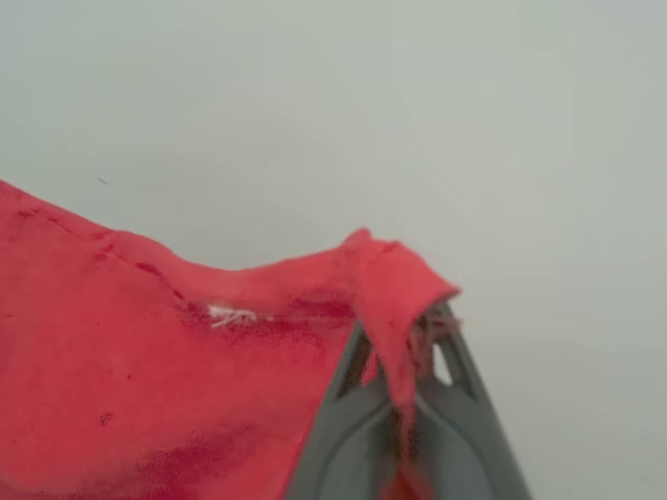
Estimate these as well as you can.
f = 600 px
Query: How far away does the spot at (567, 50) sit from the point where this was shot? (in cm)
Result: 40.7 cm
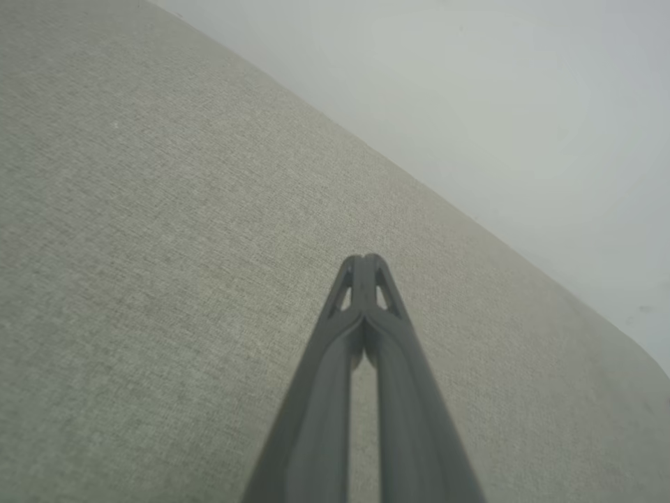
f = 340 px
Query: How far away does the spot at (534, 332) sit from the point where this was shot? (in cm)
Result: 34.7 cm
